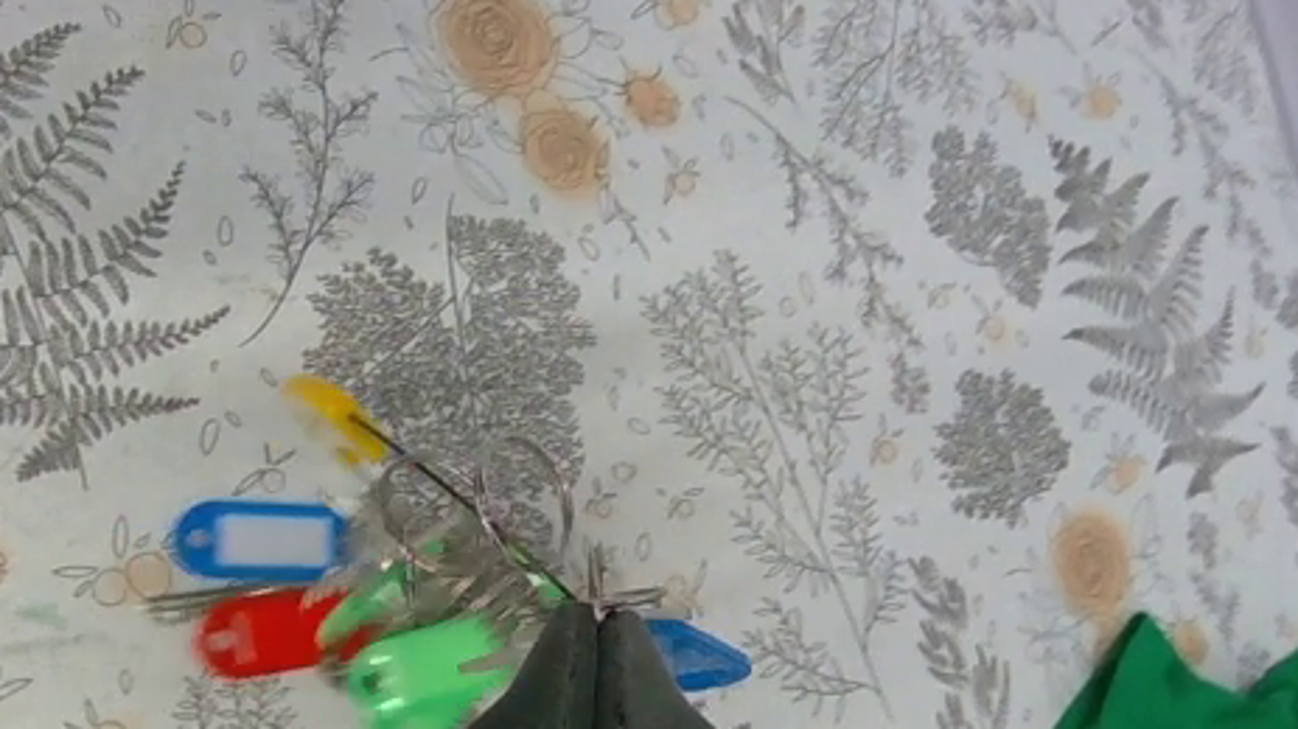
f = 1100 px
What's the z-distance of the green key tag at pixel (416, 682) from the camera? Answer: 30.3 centimeters
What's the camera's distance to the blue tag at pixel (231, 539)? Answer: 29.7 centimeters
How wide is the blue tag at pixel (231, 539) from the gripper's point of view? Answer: 2.1 centimeters
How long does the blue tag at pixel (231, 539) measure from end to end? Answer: 4.6 centimeters
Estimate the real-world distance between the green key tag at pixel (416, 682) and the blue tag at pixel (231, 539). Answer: 6.3 centimeters
